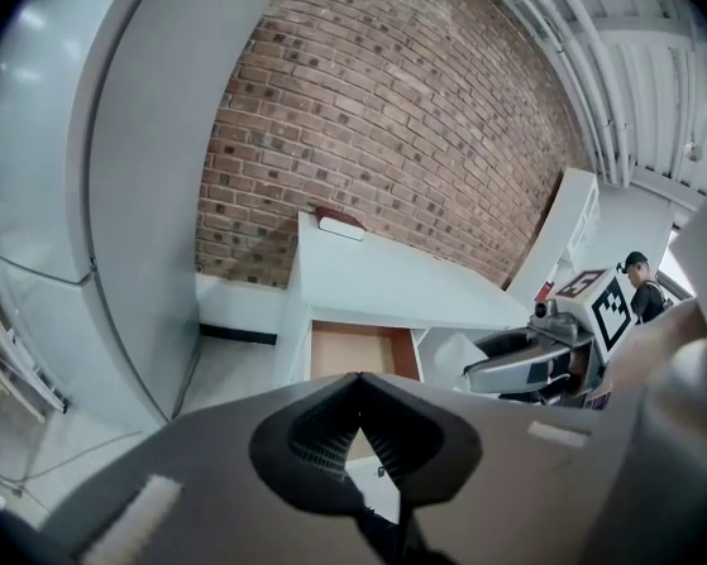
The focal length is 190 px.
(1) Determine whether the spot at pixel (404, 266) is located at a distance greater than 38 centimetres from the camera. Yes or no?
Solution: yes
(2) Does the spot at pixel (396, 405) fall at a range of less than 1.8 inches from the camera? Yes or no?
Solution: no
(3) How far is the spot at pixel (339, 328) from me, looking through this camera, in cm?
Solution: approx. 50.8 centimetres
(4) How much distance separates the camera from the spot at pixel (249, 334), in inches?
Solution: approx. 36.6 inches
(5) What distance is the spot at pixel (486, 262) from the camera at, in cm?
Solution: approx. 124.2 centimetres
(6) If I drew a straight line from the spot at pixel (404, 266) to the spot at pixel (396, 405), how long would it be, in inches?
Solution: approx. 22.2 inches
